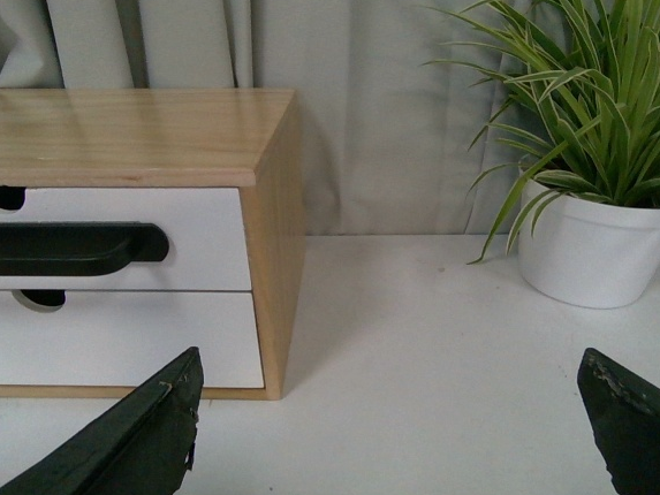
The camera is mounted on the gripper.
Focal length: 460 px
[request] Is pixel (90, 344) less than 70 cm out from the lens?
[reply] yes
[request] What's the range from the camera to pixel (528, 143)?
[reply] 53.6 cm
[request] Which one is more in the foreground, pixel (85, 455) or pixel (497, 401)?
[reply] pixel (85, 455)
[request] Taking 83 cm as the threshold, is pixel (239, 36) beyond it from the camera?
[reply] no
